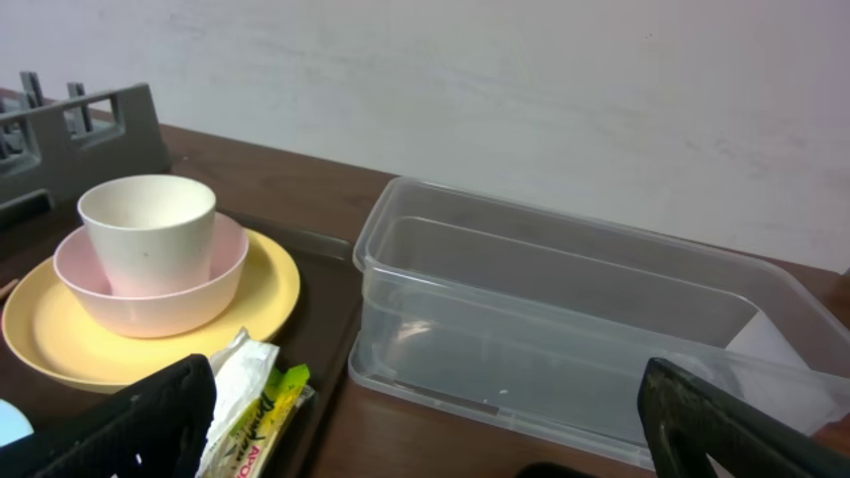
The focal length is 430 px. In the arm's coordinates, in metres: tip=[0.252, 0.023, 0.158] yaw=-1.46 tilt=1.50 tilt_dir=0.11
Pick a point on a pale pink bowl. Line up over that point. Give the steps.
Pale pink bowl: at (160, 299)
Where the gripper would land: below the image
Error right in the image ≈ -0.148 m
Error up in the image ≈ 0.142 m
Image right, in the arm's axes = (cos(yaw), sin(yaw)) = (cos(-1.46), sin(-1.46)) = (0.111, -0.994)
Image up, in the arm's axes = (-sin(yaw), cos(yaw)) = (0.994, 0.111)
Move = error right × image right + error up × image up = -0.148 × (0.111, -0.994) + 0.142 × (0.994, 0.111) = (0.125, 0.163) m
Goal = tip + move = (0.252, 0.023) + (0.125, 0.163) = (0.377, 0.186) m
Length of the move = √(0.125² + 0.163²) = 0.205 m
Lined up to begin with (within 0.02 m)? 0.205 ≥ 0.02, so no
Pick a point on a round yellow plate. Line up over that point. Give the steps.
Round yellow plate: at (272, 286)
Where the gripper would land: below the image
Error right in the image ≈ -0.105 m
Error up in the image ≈ 0.222 m
Image right, in the arm's axes = (cos(yaw), sin(yaw)) = (cos(-1.46), sin(-1.46)) = (0.111, -0.994)
Image up, in the arm's axes = (-sin(yaw), cos(yaw)) = (0.994, 0.111)
Move = error right × image right + error up × image up = -0.105 × (0.111, -0.994) + 0.222 × (0.994, 0.111) = (0.209, 0.129) m
Goal = tip + move = (0.252, 0.023) + (0.209, 0.129) = (0.461, 0.152) m
Length of the move = √(0.209² + 0.129²) = 0.246 m
Lined up to begin with (within 0.02 m)? 0.246 ≥ 0.02, so no
